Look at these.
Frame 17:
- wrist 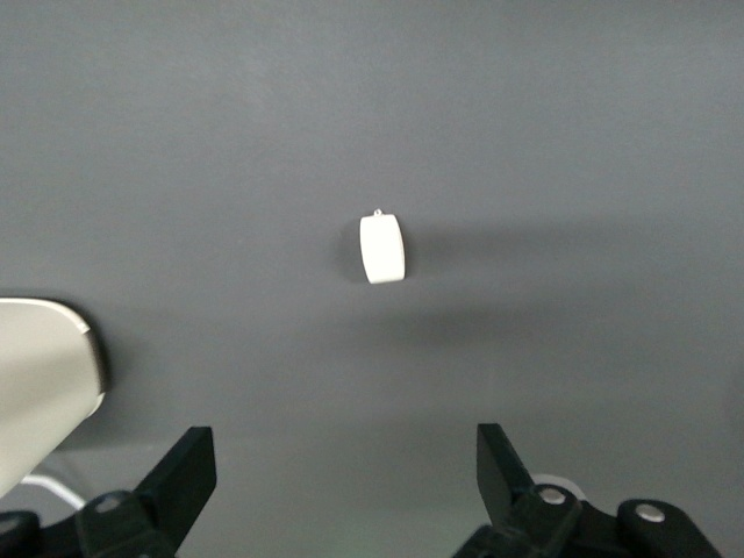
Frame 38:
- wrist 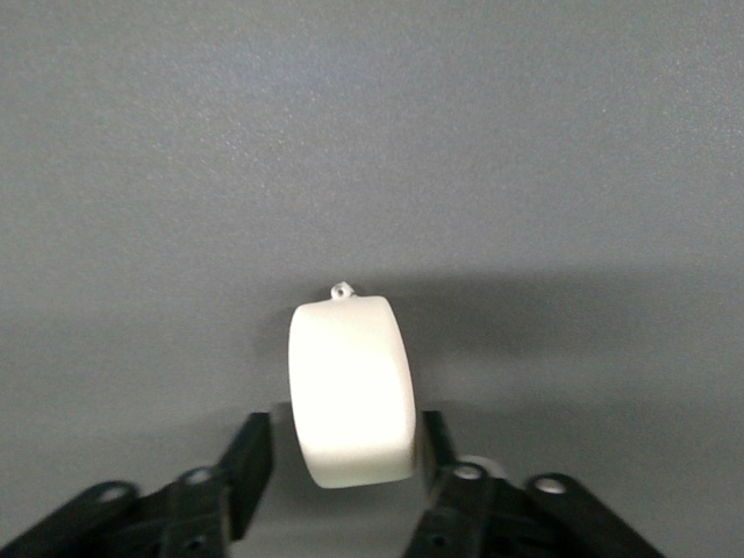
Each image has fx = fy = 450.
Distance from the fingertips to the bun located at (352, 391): 50 mm.
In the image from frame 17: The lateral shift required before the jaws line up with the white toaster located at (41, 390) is 270 mm to the left.
